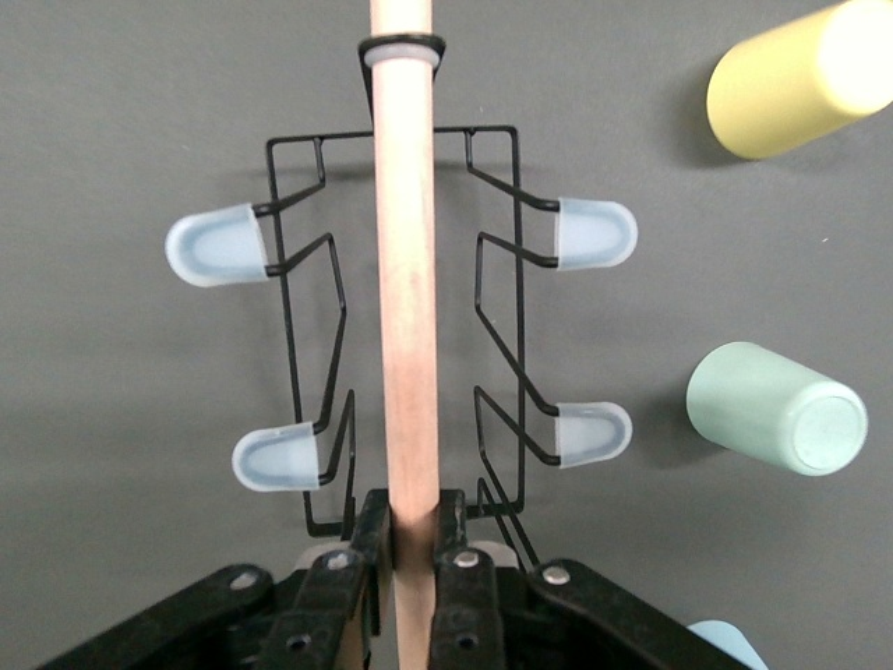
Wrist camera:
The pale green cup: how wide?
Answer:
2.4 in
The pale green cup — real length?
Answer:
4.3 in
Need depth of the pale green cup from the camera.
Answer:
12.3 in
